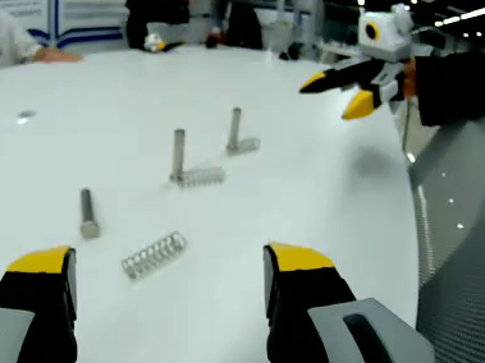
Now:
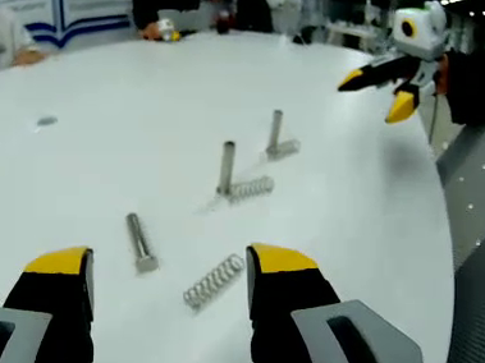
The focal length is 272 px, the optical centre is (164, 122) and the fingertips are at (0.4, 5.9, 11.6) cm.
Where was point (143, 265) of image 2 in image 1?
[88, 231]
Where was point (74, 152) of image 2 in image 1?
[49, 141]
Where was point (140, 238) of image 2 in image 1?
[89, 209]
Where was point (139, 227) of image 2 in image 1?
[90, 200]
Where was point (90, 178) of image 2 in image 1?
[58, 162]
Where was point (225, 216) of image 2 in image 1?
[175, 199]
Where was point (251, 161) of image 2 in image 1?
[209, 155]
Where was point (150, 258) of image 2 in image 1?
[95, 226]
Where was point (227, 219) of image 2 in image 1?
[176, 202]
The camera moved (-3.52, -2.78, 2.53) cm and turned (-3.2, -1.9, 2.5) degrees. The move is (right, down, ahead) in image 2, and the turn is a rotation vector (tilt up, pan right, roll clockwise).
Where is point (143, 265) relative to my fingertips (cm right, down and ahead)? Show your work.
Match in image 1: (88, 231)
Lens distortion: too large to triangulate
Estimated depth ≈ 18.5 cm
Right of the camera ≈ -1.5 cm
Down from the camera ≈ 10.8 cm
From the fingertips = (right, down, depth) − fingertips = (-1.5, 10.8, 18.5) − (0.4, 5.9, 11.6) = (-1.9, 4.9, 6.9) cm
Between the fingers? no
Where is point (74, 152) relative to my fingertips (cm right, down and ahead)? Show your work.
Match in image 1: (49, 141)
Lens distortion: small
With the camera's turn undone = (49, 141) rotated by (3.2, 1.9, -2.5) degrees = (60, 130)
Shift in y = 130 − 152 = -22 px
Pixels from centre = 130 − 122 = 8 px
Depth = (focal length × move down − pixels from centre × move ahead) / shift = (272 × (-2.78) − 8 × 2.53) / (-22) = (-756.16 − 20.24) / (-22) = -776.4 / (-22) = 35.3 cm
Right of the camera ≈ -12.1 cm
Down from the camera ≈ 4.1 cm
From the fingertips = (right, down, depth) − fingertips = (-12.1, 4.1, 35.3) − (0.4, 5.9, 11.6) = (-12.5, -1.8, 23.7) cm
Between the fingers? no
